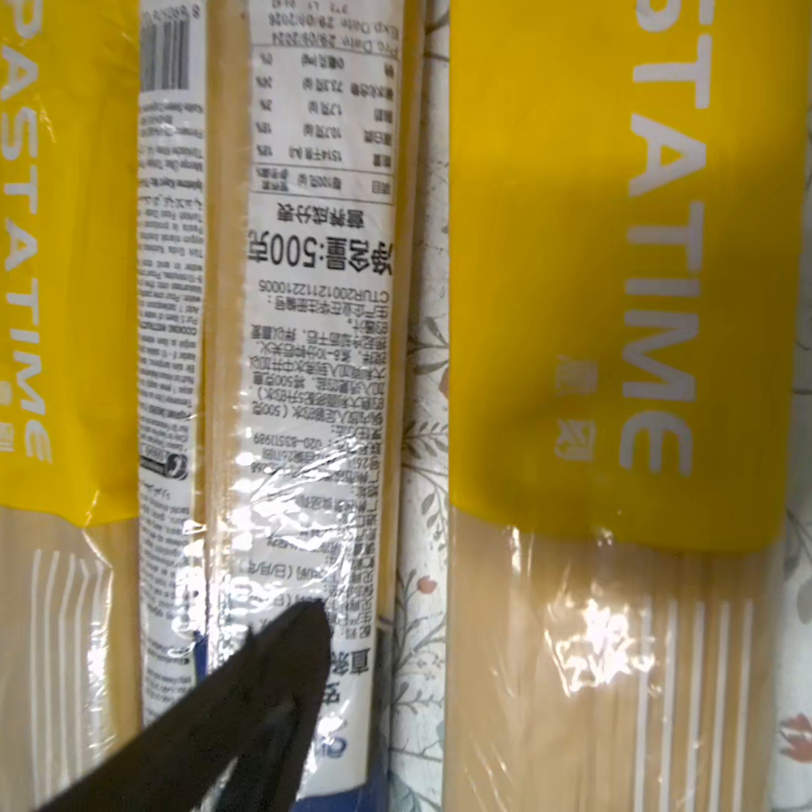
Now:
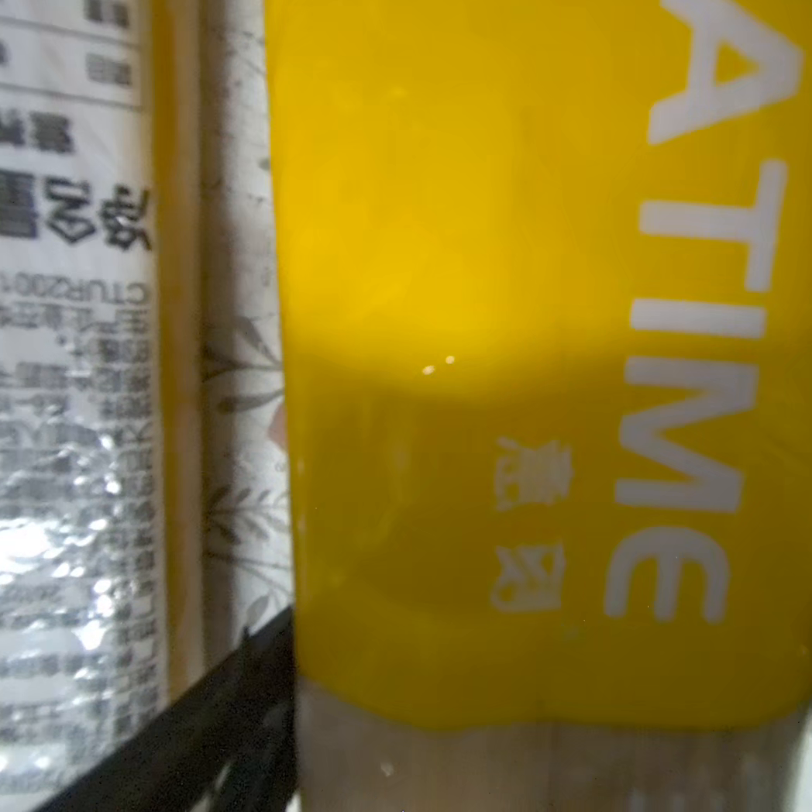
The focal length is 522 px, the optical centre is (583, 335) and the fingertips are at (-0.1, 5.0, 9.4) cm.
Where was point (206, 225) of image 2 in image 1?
[414, 265]
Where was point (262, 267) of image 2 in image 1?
[440, 287]
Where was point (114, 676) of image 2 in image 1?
[356, 516]
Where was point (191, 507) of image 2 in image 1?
[397, 427]
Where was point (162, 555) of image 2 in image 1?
[383, 448]
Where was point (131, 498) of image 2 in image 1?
[372, 409]
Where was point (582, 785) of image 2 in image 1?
[612, 582]
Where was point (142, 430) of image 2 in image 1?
[380, 371]
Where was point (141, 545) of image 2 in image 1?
[375, 438]
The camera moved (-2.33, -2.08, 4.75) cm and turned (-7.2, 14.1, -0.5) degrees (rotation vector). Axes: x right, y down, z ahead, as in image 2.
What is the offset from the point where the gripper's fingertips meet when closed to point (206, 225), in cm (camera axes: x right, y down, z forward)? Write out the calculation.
In image 1: (414, 265)
Lens distortion: small
Without the rotation = (414, 265) rotated by (7.2, -14.1, 0.5) degrees = (250, 181)
Parallax in x = 250 - 206 = 44 px
Pixels from centre = 250 - 583 = -333 px
Depth = (focal length * move right - pixels from centre * move ahead) / parallax = (522 * (-2.33) - (-333) * 4.75) / 44 = (-1216.26 - (-1581.75)) / 44 = 365.49 / 44 = 8.3 cm
Right of the camera = (x - centre x) * depth / focal length = (206 - 583) * 8.3 / 522 = -6.0 cm
Down from the camera = (y - centre y) * depth / focal length = (225 - 335) * 8.3 / 522 = -1.7 cm
From the fingertips = (right, down, depth) - fingertips = (-6.0, -1.7, 8.3) - (-0.1, 5.0, 9.4) = (-5.9, -6.7, -1.1) cm
Would closing now pinch that exact spot? no
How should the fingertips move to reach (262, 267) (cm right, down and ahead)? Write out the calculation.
In image 1: (440, 287)
Lens distortion: small
Without the rotation = (440, 287) rotated by (7.2, -14.1, 0.5) degrees = (284, 208)
Parallax in y = 208 - 267 = -59 px
Pixels from centre = 208 - 335 = -127 px
Depth = (focal length * move down - pixels from centre * move ahead) / parallax = (522 * (-2.08) - (-127) * 4.75) / (-59) = (-1085.76 - (-603.25)) / (-59) = -482.51 / (-59) = 8.2 cm
Right of the camera = (x - centre x) * depth / focal length = (262 - 583) * 8.2 / 522 = -5.0 cm
Down from the camera = (y - centre y) * depth / focal length = (267 - 335) * 8.2 / 522 = -1.1 cm
From the fingertips = (right, down, depth) - fingertips = (-5.0, -1.1, 8.2) - (-0.1, 5.0, 9.4) = (-4.9, -6.1, -1.2) cm
Would closing now pinch that exact spot? no
